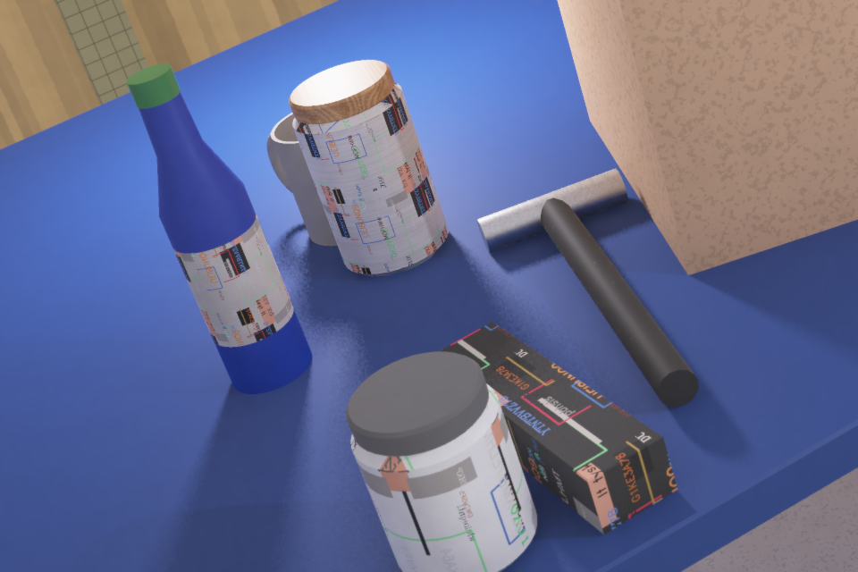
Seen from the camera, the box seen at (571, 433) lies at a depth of seventy-nine centimetres.
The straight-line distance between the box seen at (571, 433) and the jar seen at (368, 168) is thirty-three centimetres.
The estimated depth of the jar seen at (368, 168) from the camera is one hundred six centimetres.
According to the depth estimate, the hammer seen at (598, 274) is ninety-six centimetres from the camera.
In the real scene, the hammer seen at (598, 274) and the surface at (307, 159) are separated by twenty-five centimetres, point to point.
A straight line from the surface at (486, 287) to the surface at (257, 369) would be seventeen centimetres long.
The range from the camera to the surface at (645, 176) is one hundred two centimetres.
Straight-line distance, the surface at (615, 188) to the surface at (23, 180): seventy-four centimetres.
